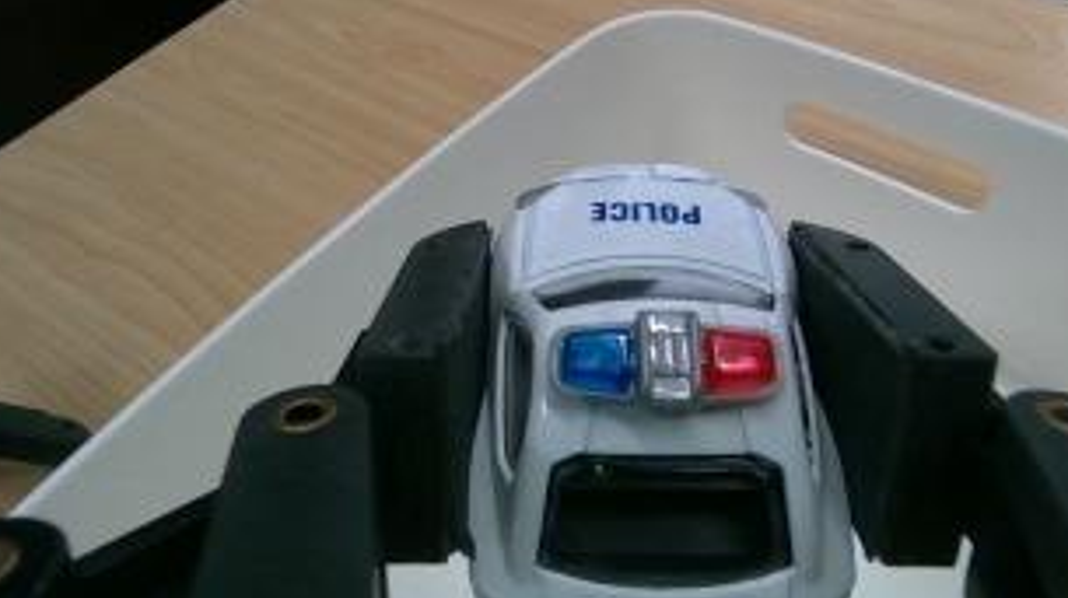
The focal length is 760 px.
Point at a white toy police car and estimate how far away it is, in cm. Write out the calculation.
Position in the image: (660, 519)
Edges: (484, 412), (817, 412)
Size in the image = 817 - 484 = 333 px
Actual size ≈ 3.6 cm
Depth = focal length × actual size / size in the image = 760 × 3.6 / 333 = 8.2 cm
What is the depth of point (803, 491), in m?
0.076
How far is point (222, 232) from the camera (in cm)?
35.7
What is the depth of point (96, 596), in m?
0.060
